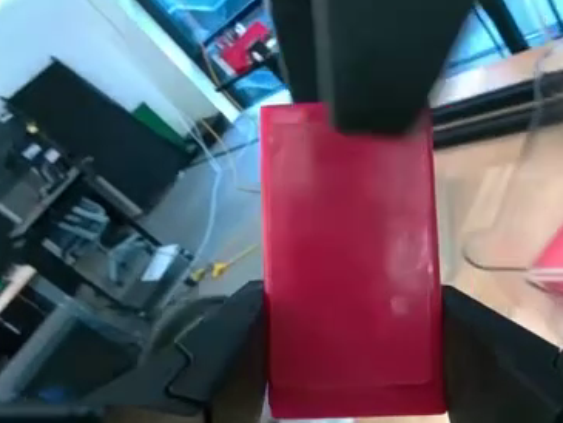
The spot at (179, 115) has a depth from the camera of 530.6 centimeters.
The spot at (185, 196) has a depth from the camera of 480.6 centimeters.
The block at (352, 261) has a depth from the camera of 9.8 centimeters.
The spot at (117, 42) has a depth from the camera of 491.2 centimeters.
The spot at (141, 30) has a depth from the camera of 495.9 centimeters.
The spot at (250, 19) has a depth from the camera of 451.6 centimeters.
